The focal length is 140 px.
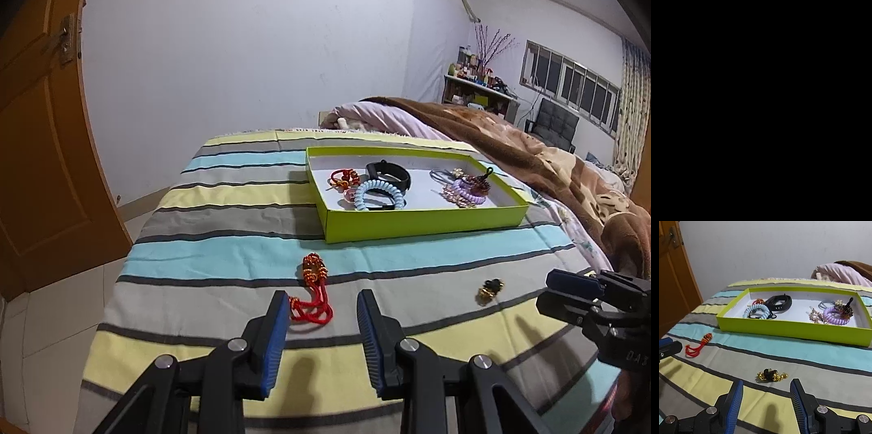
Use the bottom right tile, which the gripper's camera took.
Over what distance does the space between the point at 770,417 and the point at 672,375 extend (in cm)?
18.3

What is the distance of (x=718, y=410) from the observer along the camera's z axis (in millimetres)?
71

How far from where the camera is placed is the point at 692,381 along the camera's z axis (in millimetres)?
186

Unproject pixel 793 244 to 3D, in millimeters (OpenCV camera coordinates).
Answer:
(253, -779, 1151)

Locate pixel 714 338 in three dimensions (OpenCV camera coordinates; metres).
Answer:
(-0.099, 0.019, 0.266)

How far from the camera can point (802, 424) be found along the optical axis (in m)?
0.067

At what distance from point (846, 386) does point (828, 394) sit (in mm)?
26

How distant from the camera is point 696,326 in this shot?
315mm

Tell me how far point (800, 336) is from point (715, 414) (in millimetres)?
176

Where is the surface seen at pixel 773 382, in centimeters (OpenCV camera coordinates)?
(1.0, 6.7, 16.7)

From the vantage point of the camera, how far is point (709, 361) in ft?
0.703

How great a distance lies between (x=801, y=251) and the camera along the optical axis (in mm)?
1193

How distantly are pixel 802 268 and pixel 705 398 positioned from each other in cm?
138.4

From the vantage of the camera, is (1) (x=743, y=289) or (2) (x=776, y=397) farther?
(1) (x=743, y=289)

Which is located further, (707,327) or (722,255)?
(722,255)

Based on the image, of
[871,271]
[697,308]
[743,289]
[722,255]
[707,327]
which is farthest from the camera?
[722,255]

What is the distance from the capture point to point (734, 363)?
203 mm

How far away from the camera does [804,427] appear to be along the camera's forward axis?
0.062 m

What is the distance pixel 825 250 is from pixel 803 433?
150.6 cm

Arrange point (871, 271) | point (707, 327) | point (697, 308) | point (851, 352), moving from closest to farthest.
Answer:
point (851, 352), point (707, 327), point (697, 308), point (871, 271)

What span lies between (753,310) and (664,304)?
114.6cm

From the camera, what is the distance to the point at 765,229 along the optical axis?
3.472 feet

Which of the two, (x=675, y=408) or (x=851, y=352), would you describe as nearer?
(x=675, y=408)
